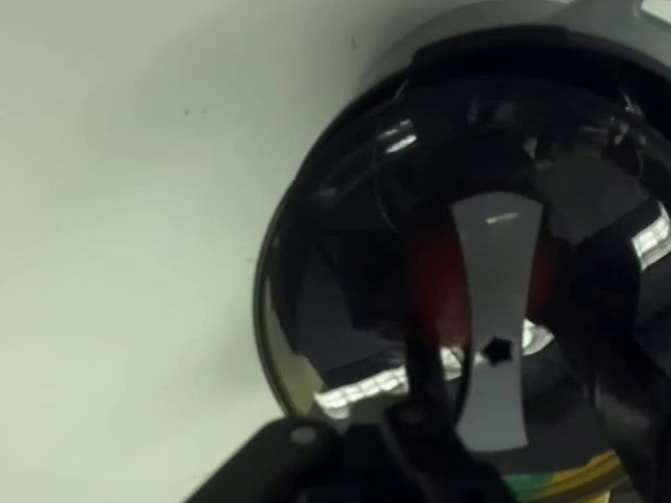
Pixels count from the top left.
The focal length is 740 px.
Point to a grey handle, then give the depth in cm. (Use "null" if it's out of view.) (497, 266), 15.4cm
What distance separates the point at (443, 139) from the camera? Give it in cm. Estimated at 14.7cm.
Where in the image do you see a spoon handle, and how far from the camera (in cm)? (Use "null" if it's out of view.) null
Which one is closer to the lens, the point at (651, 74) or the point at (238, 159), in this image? Looks like the point at (651, 74).
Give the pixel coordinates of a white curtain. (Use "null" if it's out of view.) null
